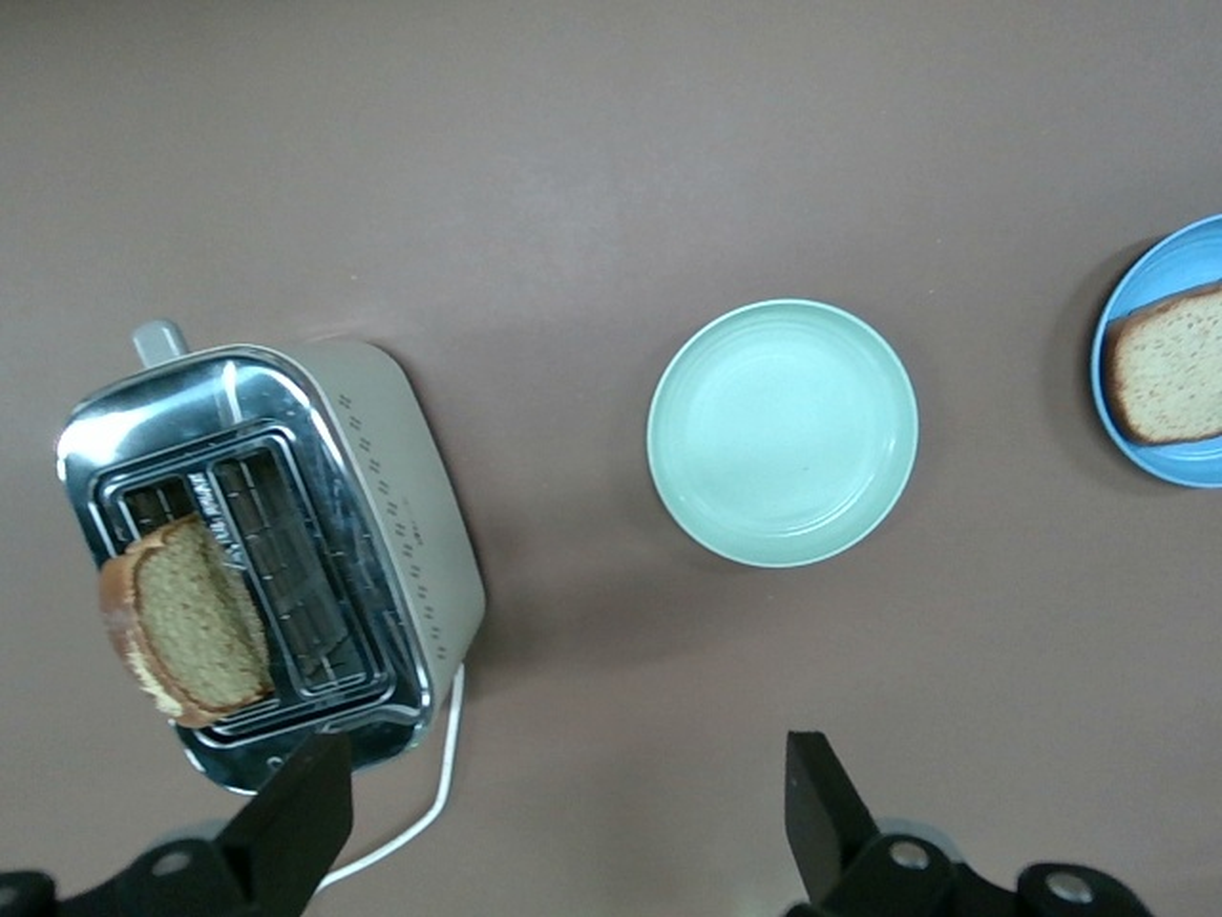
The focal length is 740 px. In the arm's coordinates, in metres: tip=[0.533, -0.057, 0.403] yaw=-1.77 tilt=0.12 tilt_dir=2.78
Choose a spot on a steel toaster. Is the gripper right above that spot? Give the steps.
Steel toaster: at (401, 535)
Where the gripper would land: (613, 435)
Error right in the picture ≈ -0.120 m
Error up in the picture ≈ -0.030 m
Picture right, in the arm's axes = (cos(yaw), sin(yaw)) = (cos(-1.77), sin(-1.77)) = (-0.198, -0.980)
Picture up, in the arm's axes = (-sin(yaw), cos(yaw)) = (0.980, -0.198)
Move = error right * picture right + error up * picture up = -0.120 * (-0.198, -0.980) + (-0.030) * (0.980, -0.198) = (-0.006, 0.124) m
New position = tip + move = (0.533, -0.057) + (-0.006, 0.124) = (0.527, 0.067) m
Distance to move = sqrt((-0.006)^2 + 0.124^2) = 0.124 m
Lined up (within 0.02 m)? 0.124 >= 0.02, so no
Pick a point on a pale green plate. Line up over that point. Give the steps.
Pale green plate: at (783, 432)
Where the gripper would land: (613, 435)
Error right in the picture ≈ 0.128 m
Error up in the picture ≈ 0.000 m
Picture right, in the arm's axes = (cos(yaw), sin(yaw)) = (cos(-1.77), sin(-1.77)) = (-0.198, -0.980)
Picture up, in the arm's axes = (-sin(yaw), cos(yaw)) = (0.980, -0.198)
Move = error right * picture right + error up * picture up = 0.128 * (-0.198, -0.980) + 0.000 * (0.980, -0.198) = (-0.025, -0.125) m
New position = tip + move = (0.533, -0.057) + (-0.025, -0.125) = (0.508, -0.182) m
Distance to move = sqrt((-0.025)^2 + (-0.125)^2) = 0.127 m
Lined up before moving (within 0.02 m)? 0.127 >= 0.02, so no
